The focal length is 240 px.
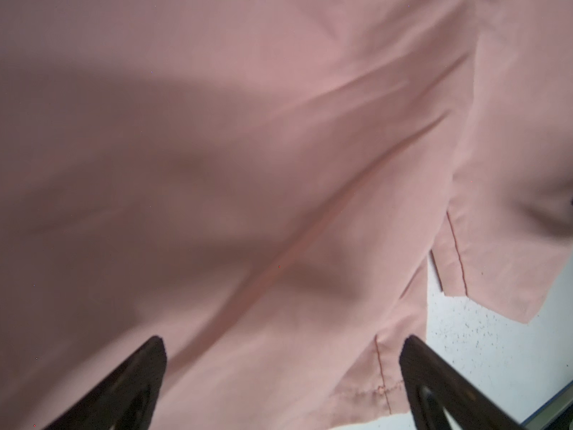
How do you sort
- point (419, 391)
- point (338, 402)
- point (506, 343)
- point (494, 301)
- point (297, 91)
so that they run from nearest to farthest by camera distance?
point (419, 391), point (297, 91), point (338, 402), point (494, 301), point (506, 343)

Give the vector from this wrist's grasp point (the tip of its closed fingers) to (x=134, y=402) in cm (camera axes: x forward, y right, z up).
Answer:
(-1.6, -4.7, -0.8)

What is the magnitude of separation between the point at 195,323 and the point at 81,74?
10.7 centimetres

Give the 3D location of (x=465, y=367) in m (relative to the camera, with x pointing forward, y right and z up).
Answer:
(0.235, 0.168, -0.135)

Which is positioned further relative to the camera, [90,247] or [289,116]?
[289,116]

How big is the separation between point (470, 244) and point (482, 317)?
106 millimetres

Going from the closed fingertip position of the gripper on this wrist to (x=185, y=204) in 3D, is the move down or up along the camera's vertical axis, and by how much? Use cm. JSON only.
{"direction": "up", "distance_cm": 5.3}

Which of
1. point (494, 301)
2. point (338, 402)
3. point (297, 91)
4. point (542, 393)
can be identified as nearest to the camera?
point (297, 91)

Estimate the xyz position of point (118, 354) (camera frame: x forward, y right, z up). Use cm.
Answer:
(10.5, -7.3, -5.7)

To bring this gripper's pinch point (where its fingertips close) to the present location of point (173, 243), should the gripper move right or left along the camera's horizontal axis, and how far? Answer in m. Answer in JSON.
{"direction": "left", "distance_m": 0.048}

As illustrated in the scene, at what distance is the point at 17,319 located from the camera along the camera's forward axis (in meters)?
0.089

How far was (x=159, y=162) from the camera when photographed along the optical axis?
0.101 m

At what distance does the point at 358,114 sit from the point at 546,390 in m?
0.457

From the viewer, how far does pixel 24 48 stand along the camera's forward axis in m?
0.079

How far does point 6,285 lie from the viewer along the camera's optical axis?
86 millimetres

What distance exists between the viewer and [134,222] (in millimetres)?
100

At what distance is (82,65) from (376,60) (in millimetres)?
129

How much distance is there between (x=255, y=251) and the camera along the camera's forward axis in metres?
0.125

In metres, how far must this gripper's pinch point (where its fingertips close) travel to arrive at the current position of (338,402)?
0.104

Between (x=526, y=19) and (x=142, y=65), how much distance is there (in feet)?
0.725

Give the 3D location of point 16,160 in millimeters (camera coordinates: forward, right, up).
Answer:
(82, -95, 18)

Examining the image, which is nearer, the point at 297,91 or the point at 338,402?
the point at 297,91

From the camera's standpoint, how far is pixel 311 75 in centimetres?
11.8

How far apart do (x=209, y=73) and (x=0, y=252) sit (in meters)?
0.100

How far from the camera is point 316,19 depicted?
0.115 m

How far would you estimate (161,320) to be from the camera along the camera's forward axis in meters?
0.111

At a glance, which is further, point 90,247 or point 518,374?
point 518,374
